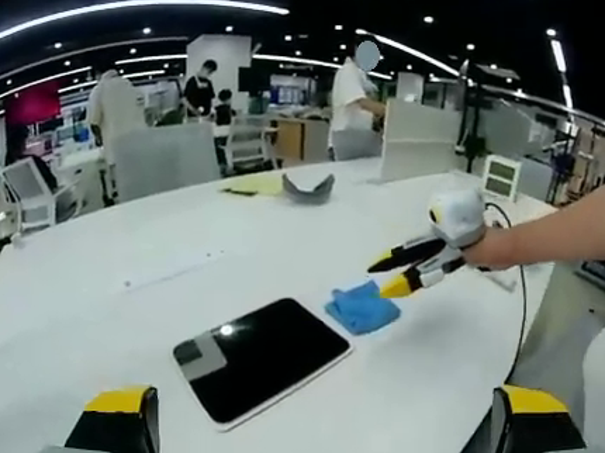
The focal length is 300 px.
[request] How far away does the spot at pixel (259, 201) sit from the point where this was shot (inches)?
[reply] About 38.6in from the camera.
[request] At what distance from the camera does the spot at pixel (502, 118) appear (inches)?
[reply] About 185.8in from the camera.
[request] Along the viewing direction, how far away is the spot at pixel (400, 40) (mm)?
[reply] Somewhere near 4599mm.
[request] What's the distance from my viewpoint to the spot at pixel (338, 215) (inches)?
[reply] Roughly 34.9in from the viewpoint.
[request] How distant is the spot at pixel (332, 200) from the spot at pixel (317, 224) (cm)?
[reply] Roughly 22.2cm in a straight line.
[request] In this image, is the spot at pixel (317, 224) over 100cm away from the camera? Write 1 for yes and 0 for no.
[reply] 0
